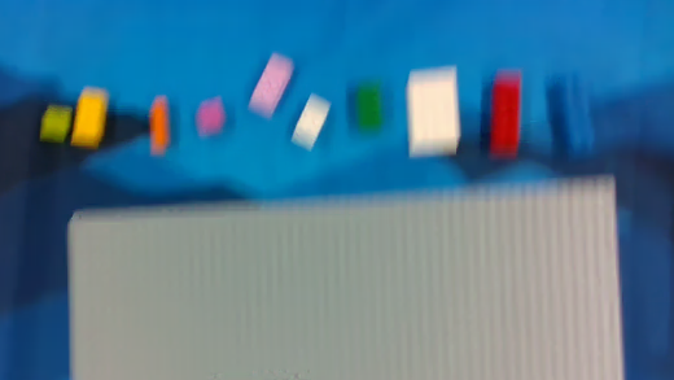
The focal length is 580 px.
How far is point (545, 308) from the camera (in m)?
0.408
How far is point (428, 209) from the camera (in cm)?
41.5
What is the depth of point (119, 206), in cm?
42.9
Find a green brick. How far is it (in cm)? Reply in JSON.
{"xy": [57, 117], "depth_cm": 42.2}
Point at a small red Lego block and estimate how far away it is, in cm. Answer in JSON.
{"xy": [507, 81], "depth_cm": 40.7}
